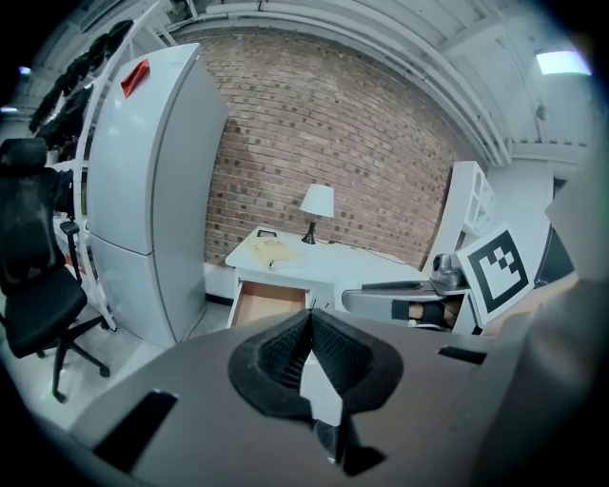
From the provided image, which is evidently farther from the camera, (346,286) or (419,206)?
(419,206)

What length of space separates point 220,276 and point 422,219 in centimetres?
201.1

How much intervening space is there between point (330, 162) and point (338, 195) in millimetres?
255

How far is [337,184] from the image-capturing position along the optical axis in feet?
3.38

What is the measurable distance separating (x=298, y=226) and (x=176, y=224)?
77.3cm

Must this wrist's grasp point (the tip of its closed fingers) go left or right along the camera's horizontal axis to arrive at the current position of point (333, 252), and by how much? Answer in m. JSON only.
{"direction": "right", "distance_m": 0.158}

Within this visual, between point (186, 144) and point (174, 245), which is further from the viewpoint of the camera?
point (174, 245)

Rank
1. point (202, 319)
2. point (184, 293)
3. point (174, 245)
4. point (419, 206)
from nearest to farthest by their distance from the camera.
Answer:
point (174, 245) < point (184, 293) < point (202, 319) < point (419, 206)

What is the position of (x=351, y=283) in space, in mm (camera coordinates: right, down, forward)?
(55, 52, 171)

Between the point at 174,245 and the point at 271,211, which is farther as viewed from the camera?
the point at 271,211

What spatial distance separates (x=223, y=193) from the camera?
91.0 cm

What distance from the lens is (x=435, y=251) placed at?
4.237 feet

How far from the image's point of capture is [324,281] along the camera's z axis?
0.53 m

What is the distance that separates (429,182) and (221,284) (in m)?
2.21

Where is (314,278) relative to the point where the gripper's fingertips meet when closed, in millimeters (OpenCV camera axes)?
(20, 81, 411)

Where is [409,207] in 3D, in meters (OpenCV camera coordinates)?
(0.989, -0.329, 1.200)

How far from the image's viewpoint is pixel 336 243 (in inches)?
45.38

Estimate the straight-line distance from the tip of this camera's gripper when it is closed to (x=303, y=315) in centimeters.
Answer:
1.7

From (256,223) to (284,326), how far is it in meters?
1.02

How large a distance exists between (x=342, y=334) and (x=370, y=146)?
1.31m

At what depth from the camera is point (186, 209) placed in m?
0.64

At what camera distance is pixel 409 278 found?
777 millimetres

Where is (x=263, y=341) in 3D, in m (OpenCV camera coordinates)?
(-0.022, 0.049, 0.061)

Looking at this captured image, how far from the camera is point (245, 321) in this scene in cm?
53.7

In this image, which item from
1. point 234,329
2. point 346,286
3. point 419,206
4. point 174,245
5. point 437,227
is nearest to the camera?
point 234,329

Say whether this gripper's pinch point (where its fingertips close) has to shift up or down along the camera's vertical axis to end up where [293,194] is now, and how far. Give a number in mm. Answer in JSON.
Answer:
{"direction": "up", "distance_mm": 394}

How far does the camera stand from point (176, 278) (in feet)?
2.04
